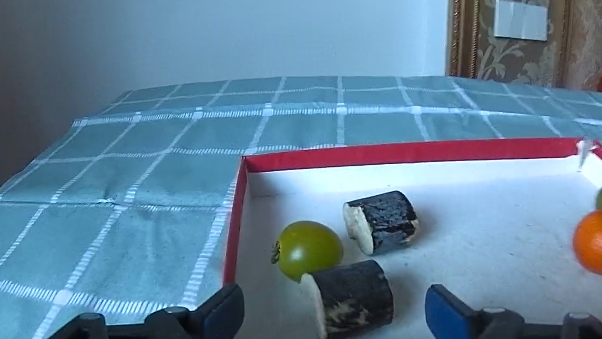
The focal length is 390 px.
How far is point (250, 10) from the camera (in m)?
0.70
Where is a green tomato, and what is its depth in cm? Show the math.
Location: (307, 245)
Endpoints: (271, 262), (336, 234)
Apparent size = sqrt((336 - 271)^2 + (262 - 234)^2) = 71 px
True size: about 3.7 cm
Distance from the camera = focal length * true size / apparent size = 390 * 3.7 / 71 = 20.3 cm
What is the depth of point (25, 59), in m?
0.60
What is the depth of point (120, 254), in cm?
23.4
